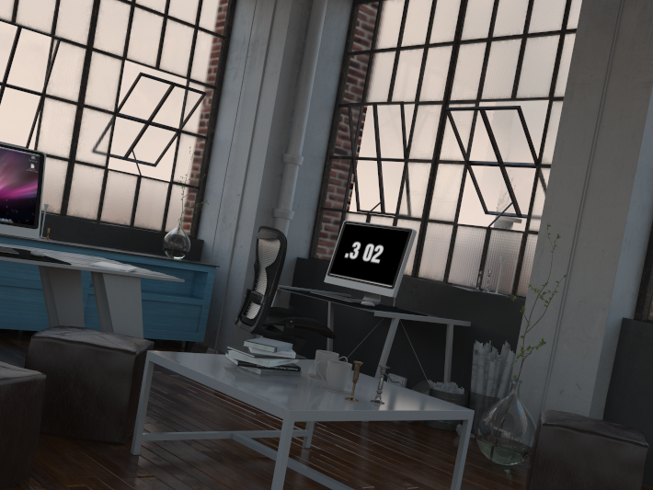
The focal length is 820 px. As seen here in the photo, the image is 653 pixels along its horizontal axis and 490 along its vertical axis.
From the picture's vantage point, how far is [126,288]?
4.41m

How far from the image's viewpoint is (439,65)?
20.8 feet

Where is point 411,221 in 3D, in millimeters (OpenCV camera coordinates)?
(658, -183, 6338)

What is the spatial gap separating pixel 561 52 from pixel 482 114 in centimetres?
65

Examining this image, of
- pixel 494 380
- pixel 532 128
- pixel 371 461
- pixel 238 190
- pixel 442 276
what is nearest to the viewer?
pixel 371 461

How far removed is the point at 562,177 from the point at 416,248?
1481 millimetres

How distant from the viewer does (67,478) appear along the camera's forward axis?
294 centimetres

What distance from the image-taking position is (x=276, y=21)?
6.86 meters

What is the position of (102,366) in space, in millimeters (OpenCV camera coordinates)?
(-964, 522, 3474)

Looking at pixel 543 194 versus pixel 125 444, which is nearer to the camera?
pixel 125 444

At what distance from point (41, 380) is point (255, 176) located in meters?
4.13

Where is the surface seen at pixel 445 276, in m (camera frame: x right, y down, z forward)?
(0.87, 0.23, 5.99)

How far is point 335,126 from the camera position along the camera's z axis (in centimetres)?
714

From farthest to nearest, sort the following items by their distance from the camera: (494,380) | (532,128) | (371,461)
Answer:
(532,128) → (494,380) → (371,461)

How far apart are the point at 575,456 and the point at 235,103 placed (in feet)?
15.0

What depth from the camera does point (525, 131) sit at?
17.8ft

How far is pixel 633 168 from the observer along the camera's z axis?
185 inches

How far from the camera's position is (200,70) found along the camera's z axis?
722 cm

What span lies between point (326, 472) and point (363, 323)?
272cm

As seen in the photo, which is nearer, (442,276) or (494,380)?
(494,380)

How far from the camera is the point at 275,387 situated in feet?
10.0

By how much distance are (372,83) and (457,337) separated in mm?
2401

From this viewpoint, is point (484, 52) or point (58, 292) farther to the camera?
point (484, 52)
